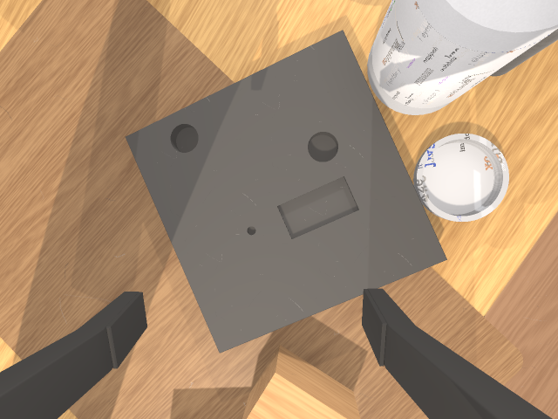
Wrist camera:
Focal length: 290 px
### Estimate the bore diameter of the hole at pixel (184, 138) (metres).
0.02 metres

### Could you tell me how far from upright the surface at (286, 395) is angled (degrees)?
90 degrees

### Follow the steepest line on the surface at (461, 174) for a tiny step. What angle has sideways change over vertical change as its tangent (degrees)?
90 degrees

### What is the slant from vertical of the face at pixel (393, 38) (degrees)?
0 degrees

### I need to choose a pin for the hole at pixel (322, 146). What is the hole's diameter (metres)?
0.02 metres

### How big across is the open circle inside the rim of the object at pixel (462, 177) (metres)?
0.05 metres

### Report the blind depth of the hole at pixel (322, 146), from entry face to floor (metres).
0.01 metres

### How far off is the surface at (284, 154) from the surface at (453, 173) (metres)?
0.12 metres

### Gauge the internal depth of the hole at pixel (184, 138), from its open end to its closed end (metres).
0.01 metres

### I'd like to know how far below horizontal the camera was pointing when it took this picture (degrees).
85 degrees

